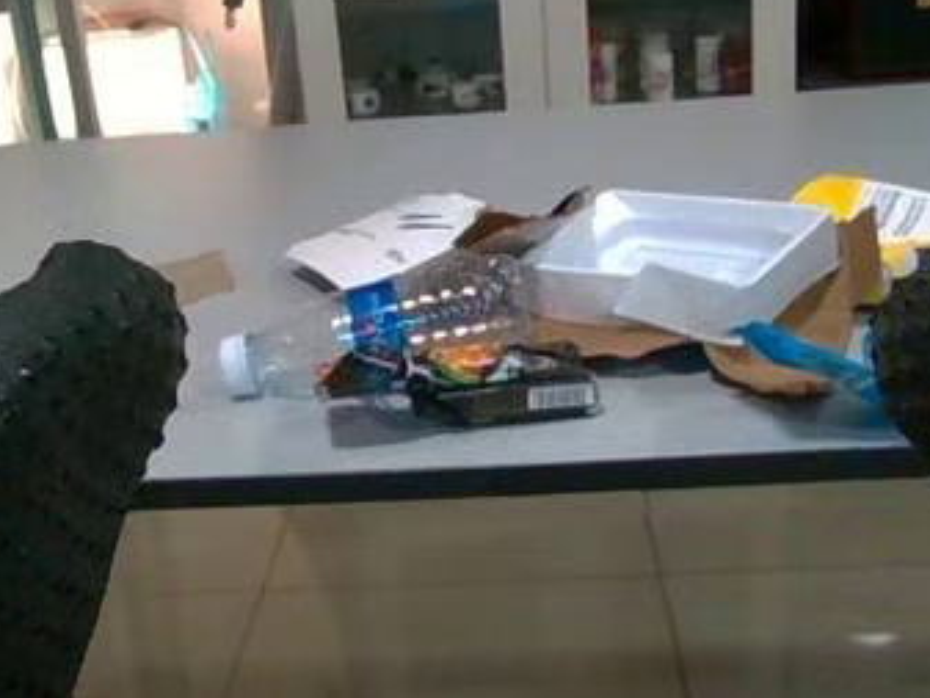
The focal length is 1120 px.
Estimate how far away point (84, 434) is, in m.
0.08
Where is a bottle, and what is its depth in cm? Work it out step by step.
Pixel: (467, 302)
Endpoints: (225, 385), (530, 281)
Apparent size = sqrt((530 - 225)**2 + (385 - 281)**2) = 322 px
Actual size ~ 14.7 cm
Distance from the camera = focal length * actual size / apparent size = 1120 * 14.7 / 322 = 51.1 cm
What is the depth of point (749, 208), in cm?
56.2
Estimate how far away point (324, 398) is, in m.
0.49
